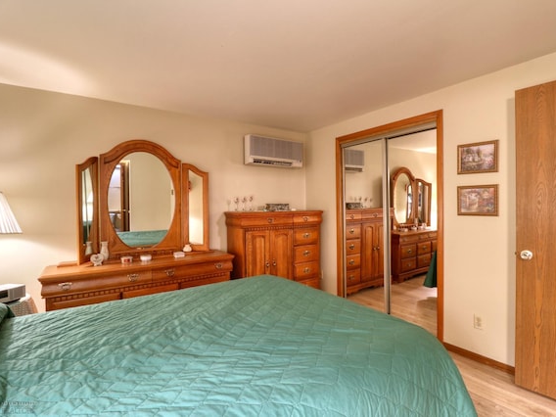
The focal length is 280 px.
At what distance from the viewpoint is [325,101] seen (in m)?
2.88

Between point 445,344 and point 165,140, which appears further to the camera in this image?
point 165,140

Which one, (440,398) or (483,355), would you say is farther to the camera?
(483,355)

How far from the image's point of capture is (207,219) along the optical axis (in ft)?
11.0

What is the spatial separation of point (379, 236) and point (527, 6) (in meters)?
2.36

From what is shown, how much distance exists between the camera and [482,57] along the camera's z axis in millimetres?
1963

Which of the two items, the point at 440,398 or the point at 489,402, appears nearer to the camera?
the point at 440,398

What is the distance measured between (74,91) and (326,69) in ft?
7.58

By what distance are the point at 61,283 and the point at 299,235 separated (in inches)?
95.6

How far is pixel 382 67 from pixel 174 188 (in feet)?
7.96

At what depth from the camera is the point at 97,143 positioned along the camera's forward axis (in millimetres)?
2886

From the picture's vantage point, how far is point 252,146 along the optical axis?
11.6 ft

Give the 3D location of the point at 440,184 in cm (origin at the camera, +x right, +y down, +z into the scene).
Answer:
(153, -23, 256)

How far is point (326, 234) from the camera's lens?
12.9 feet

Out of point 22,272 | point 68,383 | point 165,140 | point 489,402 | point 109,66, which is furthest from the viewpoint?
point 165,140

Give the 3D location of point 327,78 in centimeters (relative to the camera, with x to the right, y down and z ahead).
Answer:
(42, -109, 235)

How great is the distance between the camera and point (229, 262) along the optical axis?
122 inches

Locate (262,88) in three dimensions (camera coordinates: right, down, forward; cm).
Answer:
(-13, -109, 256)

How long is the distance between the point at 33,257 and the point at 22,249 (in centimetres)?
12

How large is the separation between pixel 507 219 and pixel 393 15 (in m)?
1.78

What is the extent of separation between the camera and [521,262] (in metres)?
1.92

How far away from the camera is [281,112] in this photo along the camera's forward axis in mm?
3225

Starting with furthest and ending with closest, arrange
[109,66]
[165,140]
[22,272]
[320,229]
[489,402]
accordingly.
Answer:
[320,229] > [165,140] > [22,272] > [109,66] > [489,402]
